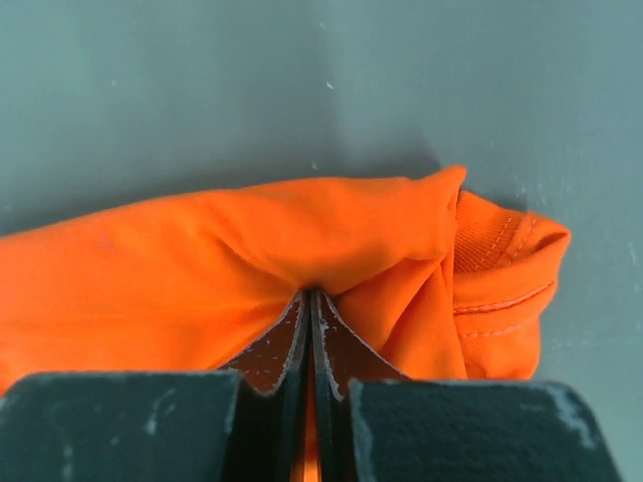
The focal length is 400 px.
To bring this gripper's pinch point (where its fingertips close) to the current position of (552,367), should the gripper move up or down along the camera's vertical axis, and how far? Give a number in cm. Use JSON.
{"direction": "down", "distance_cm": 2.6}

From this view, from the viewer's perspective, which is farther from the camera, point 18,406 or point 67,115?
point 67,115

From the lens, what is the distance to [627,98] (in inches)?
4.63

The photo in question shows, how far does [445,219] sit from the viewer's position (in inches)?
4.70

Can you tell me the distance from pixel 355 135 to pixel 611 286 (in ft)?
0.336

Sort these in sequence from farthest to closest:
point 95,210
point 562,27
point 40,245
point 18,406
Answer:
point 95,210, point 40,245, point 562,27, point 18,406

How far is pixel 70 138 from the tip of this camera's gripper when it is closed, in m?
0.112

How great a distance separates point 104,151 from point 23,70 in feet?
0.134

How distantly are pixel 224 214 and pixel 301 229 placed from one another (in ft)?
0.083

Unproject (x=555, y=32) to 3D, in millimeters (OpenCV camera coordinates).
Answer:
(70, -63, 116)

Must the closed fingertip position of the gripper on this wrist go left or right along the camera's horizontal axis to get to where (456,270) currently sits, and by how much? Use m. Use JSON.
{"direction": "right", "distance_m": 0.047}

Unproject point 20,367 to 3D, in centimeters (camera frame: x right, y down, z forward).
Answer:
(-11.6, 4.7, 15.0)

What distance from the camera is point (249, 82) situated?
13.5 cm

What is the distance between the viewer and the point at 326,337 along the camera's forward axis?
96mm

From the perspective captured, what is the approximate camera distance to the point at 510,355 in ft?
0.412

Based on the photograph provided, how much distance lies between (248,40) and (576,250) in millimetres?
131

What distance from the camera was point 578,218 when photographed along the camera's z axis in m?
0.129

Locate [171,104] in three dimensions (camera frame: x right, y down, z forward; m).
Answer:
(-0.054, -0.051, 0.142)

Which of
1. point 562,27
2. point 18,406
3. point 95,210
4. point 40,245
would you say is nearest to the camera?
point 18,406

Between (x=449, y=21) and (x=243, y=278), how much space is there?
10.5 cm

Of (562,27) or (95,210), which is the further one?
(95,210)

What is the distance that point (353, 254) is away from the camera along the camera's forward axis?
0.122m

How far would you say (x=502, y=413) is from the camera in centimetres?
3.2

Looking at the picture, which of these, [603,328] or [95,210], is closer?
[603,328]

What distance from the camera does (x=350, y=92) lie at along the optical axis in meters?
0.131

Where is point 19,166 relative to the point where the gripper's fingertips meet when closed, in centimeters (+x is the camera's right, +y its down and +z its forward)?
(-12.0, -5.2, 1.0)
